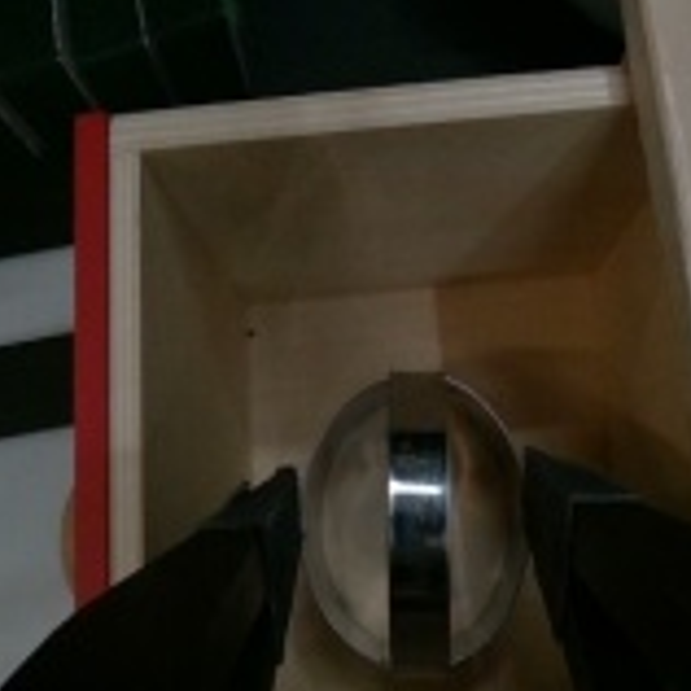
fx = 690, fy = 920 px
Of pixel [618, 579] and pixel [2, 190], which sits deeper in the scene?
a) pixel [2, 190] b) pixel [618, 579]

a)

Of pixel [185, 666] and pixel [190, 570], which sits deeper in the scene?
a) pixel [185, 666] b) pixel [190, 570]

b)

Find the depth of pixel [220, 583].
a) 43 cm b) 9 cm c) 16 cm d) 26 cm

b)

What is the depth value of pixel [238, 583]?
a) 17 cm b) 10 cm

b)

For this image, determine the depth of pixel [225, 601].
a) 15 cm b) 9 cm c) 24 cm

b)

Pixel [618, 579] from pixel [2, 190], distance?
a) 22 cm b) 5 cm c) 10 cm

a)

